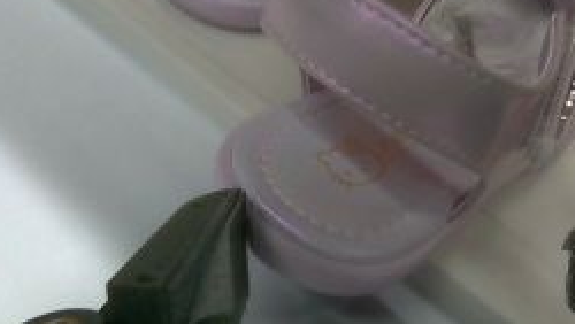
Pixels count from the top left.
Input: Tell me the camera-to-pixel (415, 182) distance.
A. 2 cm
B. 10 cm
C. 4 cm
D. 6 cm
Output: B. 10 cm
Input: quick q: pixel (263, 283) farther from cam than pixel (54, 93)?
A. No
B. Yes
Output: A. No
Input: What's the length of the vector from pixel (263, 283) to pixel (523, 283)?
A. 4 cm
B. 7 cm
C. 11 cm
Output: B. 7 cm
